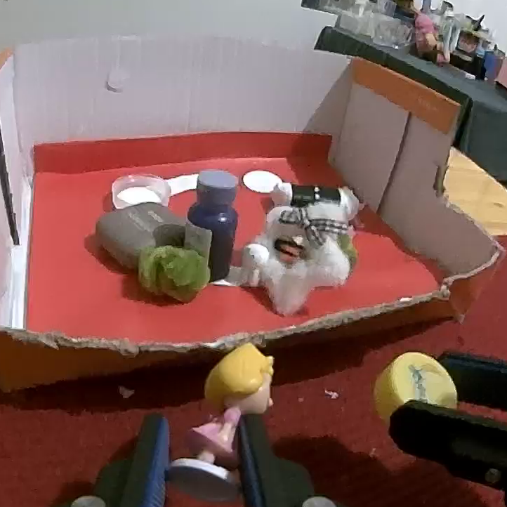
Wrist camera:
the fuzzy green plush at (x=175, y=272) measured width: 2.5cm.
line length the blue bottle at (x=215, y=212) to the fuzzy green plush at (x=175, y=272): 3.8cm.
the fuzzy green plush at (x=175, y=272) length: 3.5cm.
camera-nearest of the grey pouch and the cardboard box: The grey pouch.
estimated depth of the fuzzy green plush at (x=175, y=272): 20.6cm.
